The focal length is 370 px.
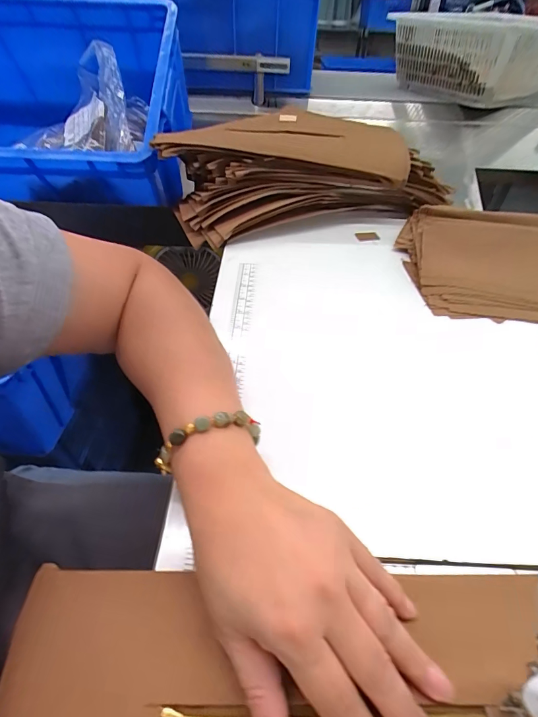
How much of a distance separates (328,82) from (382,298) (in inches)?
32.44

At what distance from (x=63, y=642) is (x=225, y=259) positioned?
15.93 inches

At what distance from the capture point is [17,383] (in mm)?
558

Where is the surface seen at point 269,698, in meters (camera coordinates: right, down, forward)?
(0.000, 0.165, 0.179)

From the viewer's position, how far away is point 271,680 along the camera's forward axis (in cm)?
18.3

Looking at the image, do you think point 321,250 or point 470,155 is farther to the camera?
point 470,155

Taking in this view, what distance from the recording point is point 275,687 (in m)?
0.182

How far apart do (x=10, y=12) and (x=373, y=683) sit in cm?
103.0

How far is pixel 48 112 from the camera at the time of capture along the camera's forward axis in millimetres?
776

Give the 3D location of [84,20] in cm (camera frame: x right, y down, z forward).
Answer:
(-32.9, -60.1, 65.9)

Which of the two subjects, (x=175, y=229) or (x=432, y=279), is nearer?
(x=432, y=279)

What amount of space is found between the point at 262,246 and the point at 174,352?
28.2 cm

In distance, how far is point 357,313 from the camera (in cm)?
57.6

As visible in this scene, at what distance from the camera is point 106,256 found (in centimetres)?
30.7

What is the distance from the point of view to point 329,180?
1.743 ft

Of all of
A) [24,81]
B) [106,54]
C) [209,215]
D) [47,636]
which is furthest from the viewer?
[24,81]

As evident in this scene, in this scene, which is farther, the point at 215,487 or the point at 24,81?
the point at 24,81

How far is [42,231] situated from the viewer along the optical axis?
257 mm

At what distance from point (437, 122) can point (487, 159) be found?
0.141 m

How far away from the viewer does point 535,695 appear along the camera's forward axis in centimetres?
13.6

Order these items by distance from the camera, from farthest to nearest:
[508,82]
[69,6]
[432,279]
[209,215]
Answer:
[508,82] → [69,6] → [209,215] → [432,279]

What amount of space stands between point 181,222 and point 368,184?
0.906ft

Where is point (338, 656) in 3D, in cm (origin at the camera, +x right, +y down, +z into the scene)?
(3.3, 14.2, 17.7)
